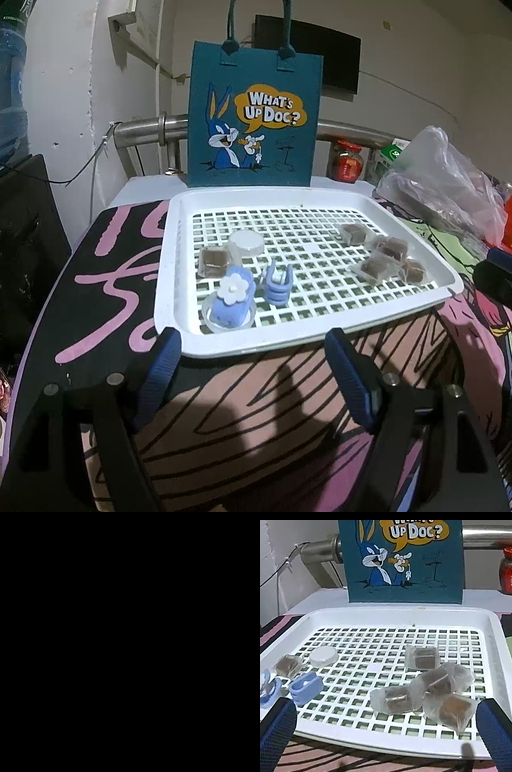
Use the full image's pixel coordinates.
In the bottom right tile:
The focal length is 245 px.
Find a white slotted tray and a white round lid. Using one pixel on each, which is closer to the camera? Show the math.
White slotted tray: at (499, 645), depth ≈ 26.5 cm
White round lid: at (324, 655), depth ≈ 31.4 cm
Comparison: 26.5 < 31.4
Closer: white slotted tray
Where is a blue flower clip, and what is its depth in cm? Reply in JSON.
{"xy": [264, 688], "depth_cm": 23.7}
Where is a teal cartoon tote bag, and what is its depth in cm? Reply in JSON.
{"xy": [401, 541], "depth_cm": 48.0}
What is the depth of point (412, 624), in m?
0.38
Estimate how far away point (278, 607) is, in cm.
59.6
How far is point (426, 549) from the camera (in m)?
0.47
